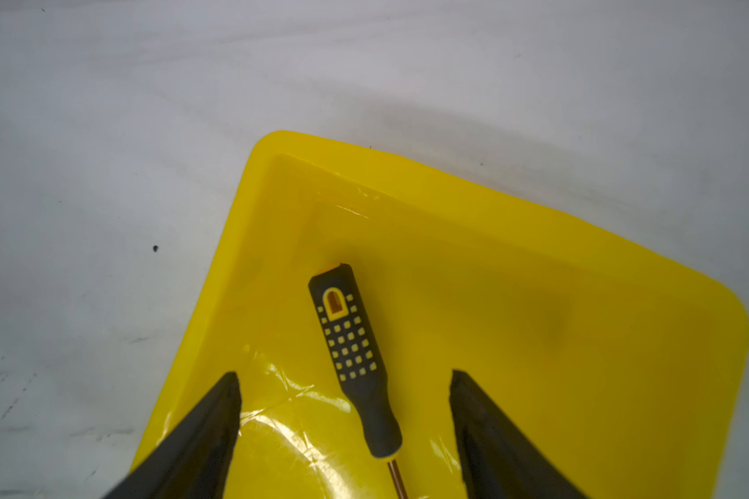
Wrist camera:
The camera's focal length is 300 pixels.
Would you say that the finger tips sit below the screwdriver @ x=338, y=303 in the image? Yes.
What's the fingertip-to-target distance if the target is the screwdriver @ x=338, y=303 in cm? 5.7 cm.
